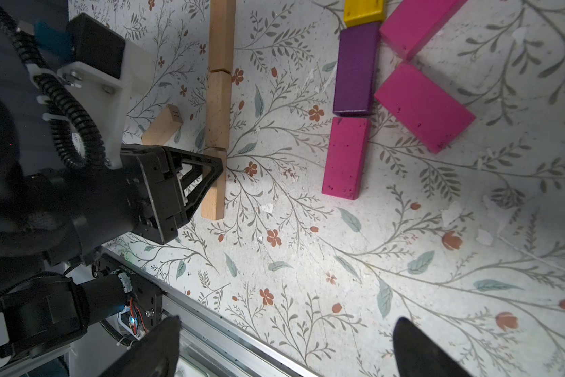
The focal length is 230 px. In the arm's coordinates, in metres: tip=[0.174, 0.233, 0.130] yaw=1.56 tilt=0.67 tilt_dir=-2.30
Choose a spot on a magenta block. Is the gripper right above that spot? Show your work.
Magenta block: pixel (421, 105)
Where the gripper would land: (360, 257)
Offset right in the picture ≈ 0.043 m
Offset up in the picture ≈ 0.108 m
Picture right, in the arm's axes = (cos(yaw), sin(yaw)) = (cos(1.56), sin(1.56)) = (0.011, 1.000)
Picture up, in the arm's axes = (-sin(yaw), cos(yaw)) = (-1.000, 0.011)
Move = offset right × picture right + offset up × picture up = 0.043 × (0.011, 1.000) + 0.108 × (-1.000, 0.011) = (-0.108, 0.044) m
Goal = tip + move = (0.174, 0.233) + (-0.108, 0.044) = (0.066, 0.277) m
Length of the move = √((-0.108)² + 0.044²) = 0.117 m
Lined up (within 0.02 m)? 0.117 ≥ 0.02, so no
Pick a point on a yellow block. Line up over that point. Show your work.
Yellow block: pixel (360, 16)
Where the gripper would land: (360, 257)
Offset right in the picture ≈ 0.001 m
Offset up in the picture ≈ 0.177 m
Picture right, in the arm's axes = (cos(yaw), sin(yaw)) = (cos(1.56), sin(1.56)) = (0.011, 1.000)
Picture up, in the arm's axes = (-sin(yaw), cos(yaw)) = (-1.000, 0.011)
Move = offset right × picture right + offset up × picture up = 0.001 × (0.011, 1.000) + 0.177 × (-1.000, 0.011) = (-0.177, 0.003) m
Goal = tip + move = (0.174, 0.233) + (-0.177, 0.003) = (-0.003, 0.236) m
Length of the move = √((-0.177)² + 0.003²) = 0.177 m
Lined up before the move (within 0.02 m)? 0.177 ≥ 0.02, so no
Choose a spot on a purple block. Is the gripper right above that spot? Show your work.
Purple block: pixel (360, 37)
Where the gripper would land: (360, 257)
Offset right in the picture ≈ 0.001 m
Offset up in the picture ≈ 0.163 m
Picture right, in the arm's axes = (cos(yaw), sin(yaw)) = (cos(1.56), sin(1.56)) = (0.011, 1.000)
Picture up, in the arm's axes = (-sin(yaw), cos(yaw)) = (-1.000, 0.011)
Move = offset right × picture right + offset up × picture up = 0.001 × (0.011, 1.000) + 0.163 × (-1.000, 0.011) = (-0.163, 0.003) m
Goal = tip + move = (0.174, 0.233) + (-0.163, 0.003) = (0.011, 0.236) m
Length of the move = √((-0.163)² + 0.003²) = 0.163 m
Lined up (within 0.02 m)? 0.163 ≥ 0.02, so no
